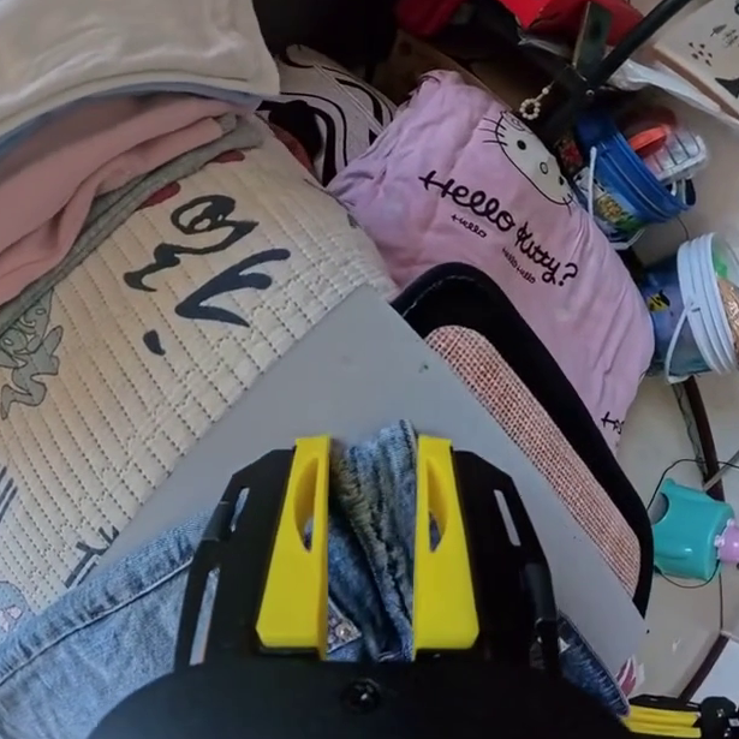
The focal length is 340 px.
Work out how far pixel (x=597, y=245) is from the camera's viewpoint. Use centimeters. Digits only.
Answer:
61.2
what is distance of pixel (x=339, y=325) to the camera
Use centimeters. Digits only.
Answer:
20.1
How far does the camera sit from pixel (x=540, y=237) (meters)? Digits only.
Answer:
0.575
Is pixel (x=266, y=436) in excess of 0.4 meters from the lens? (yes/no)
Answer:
No.
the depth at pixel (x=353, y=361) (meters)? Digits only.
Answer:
0.197
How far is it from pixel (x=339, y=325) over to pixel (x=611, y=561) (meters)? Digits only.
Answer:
0.310
